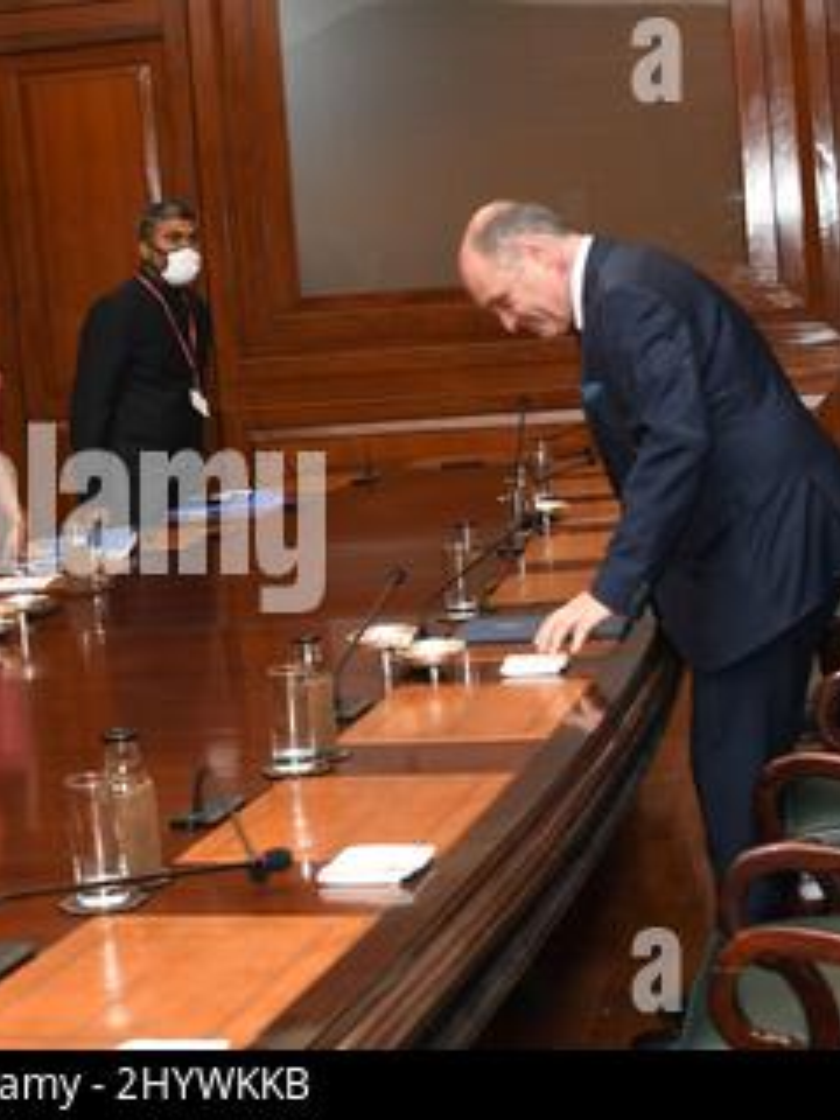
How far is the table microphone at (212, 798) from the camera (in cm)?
319.9
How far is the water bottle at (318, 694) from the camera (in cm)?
351.8
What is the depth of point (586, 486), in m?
7.223
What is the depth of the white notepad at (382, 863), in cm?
282.0
